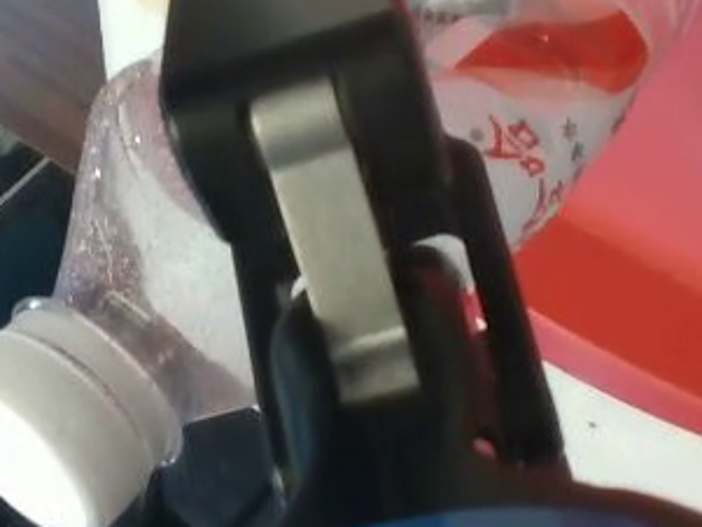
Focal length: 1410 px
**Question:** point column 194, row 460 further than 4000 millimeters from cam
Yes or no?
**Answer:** no

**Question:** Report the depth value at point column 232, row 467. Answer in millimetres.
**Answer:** roughly 1598 millimeters

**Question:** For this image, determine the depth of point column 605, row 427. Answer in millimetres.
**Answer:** roughly 536 millimeters

